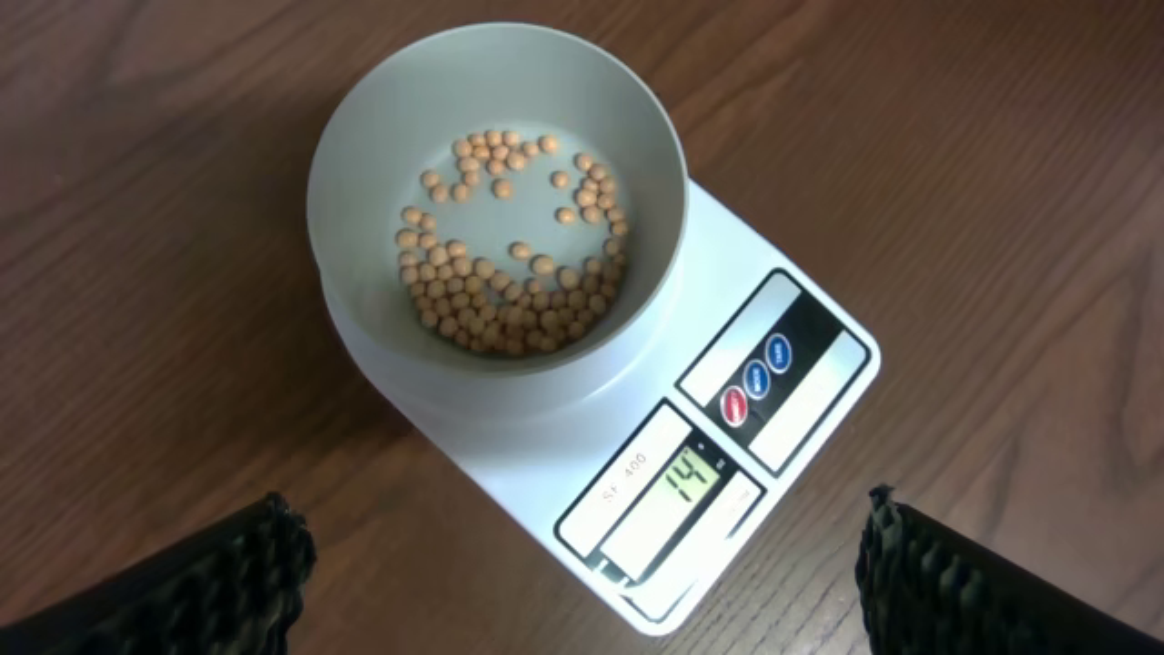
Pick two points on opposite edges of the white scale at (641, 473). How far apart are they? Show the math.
Physical size ≈ 15.0 cm
Edges: (481, 486), (731, 214)
Size in the image = √((731 - 481)² + (486 - 214)²) = 369 px
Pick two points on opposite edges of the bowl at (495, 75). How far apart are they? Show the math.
Physical size ≈ 11.8 cm
Edges: (308, 201), (686, 201)
Size in the image = 686 - 308 = 378 px
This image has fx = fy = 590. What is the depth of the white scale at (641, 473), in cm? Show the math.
Depth = focal length × physical size / size in the image = 590 × 15.0 / 369 = 24.0 cm
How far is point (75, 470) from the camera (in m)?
0.246
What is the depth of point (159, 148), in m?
0.278
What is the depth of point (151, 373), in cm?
25.5
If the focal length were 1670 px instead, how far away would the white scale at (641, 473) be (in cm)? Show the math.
Depth = focal length × physical size / size in the image = 1670 × 15.0 / 369 = 67.9 cm
